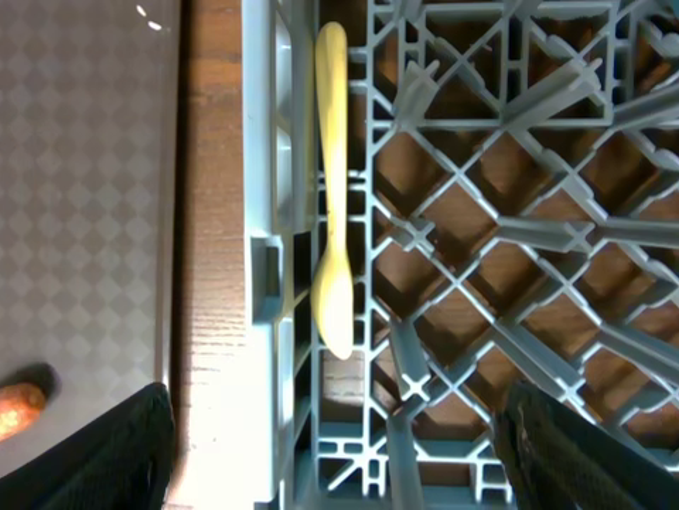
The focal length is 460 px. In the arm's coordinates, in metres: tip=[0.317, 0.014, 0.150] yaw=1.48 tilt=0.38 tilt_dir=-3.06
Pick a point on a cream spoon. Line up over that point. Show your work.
Cream spoon: at (333, 213)
Spot straight below the gripper: (348, 313)
Offset right in the image: about -0.008 m
Offset up in the image: about 0.046 m
Image right, in the arm's axes = (cos(yaw), sin(yaw)) = (cos(1.48), sin(1.48)) = (0.091, 0.996)
Image up, in the arm's axes = (-sin(yaw), cos(yaw)) = (-0.996, 0.091)
Move = offset right * image right + offset up * image up = -0.008 * (0.091, 0.996) + 0.046 * (-0.996, 0.091) = (-0.047, -0.004) m
New position = tip + move = (0.317, 0.014) + (-0.047, -0.004) = (0.270, 0.010) m
Length of the move = sqrt((-0.047)^2 + (-0.004)^2) = 0.047 m
Lined up already (within 0.02 m)? 0.047 >= 0.02, so no
